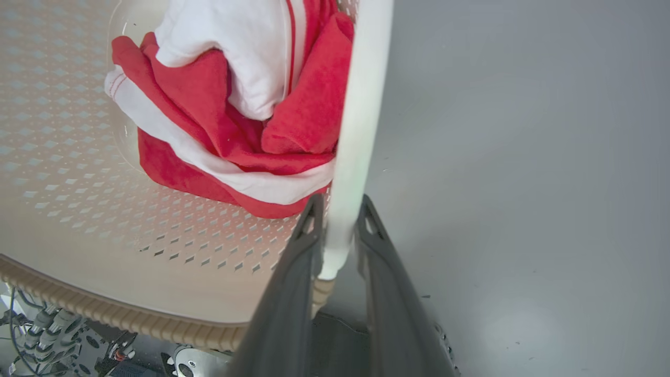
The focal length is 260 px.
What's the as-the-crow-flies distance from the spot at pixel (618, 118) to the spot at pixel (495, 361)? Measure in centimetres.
distance from the spot at pixel (618, 118) to the spot at pixel (495, 361) is roughly 37.5 cm
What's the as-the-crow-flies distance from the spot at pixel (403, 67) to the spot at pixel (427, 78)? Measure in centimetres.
distance from the spot at pixel (403, 67) to the spot at pixel (427, 78) is roughly 3.1 cm
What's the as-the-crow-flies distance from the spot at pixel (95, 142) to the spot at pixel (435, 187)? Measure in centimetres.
distance from the spot at pixel (95, 142) to the spot at pixel (435, 187) is roughly 36.9 cm
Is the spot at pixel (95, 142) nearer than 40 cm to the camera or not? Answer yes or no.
Yes.
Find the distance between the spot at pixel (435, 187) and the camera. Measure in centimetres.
The depth of the spot at pixel (435, 187) is 32.9 cm.
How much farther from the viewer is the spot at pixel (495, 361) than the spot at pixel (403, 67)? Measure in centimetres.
The distance from the camera to the spot at pixel (495, 361) exceeds that to the spot at pixel (403, 67) by 9.5 cm.
